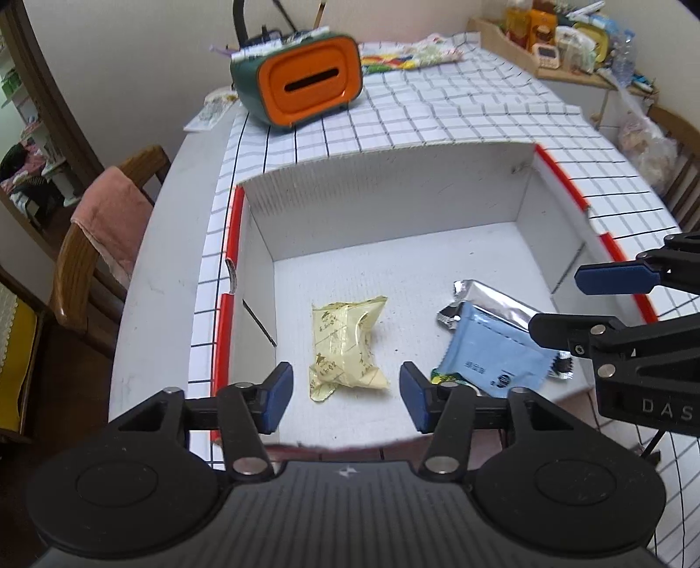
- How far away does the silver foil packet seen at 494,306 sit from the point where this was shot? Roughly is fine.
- 26 cm or so.
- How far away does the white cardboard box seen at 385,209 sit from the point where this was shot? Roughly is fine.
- 31 cm or so.
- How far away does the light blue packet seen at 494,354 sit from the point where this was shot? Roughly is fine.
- 23 cm or so.
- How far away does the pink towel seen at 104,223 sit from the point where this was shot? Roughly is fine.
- 48 cm or so.
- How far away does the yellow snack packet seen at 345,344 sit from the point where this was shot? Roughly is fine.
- 23 cm or so.
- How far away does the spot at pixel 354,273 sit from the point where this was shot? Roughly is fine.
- 32 cm or so.
